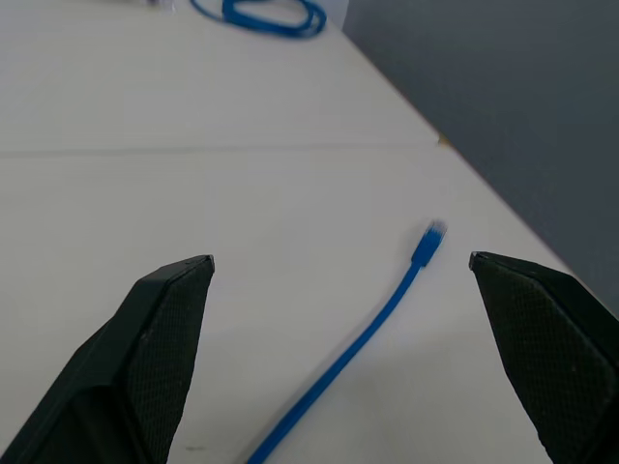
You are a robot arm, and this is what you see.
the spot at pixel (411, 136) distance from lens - 379 millimetres.
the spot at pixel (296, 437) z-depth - 150 millimetres.
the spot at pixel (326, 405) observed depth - 161 millimetres.
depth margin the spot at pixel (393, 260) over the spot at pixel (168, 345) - 160 millimetres.
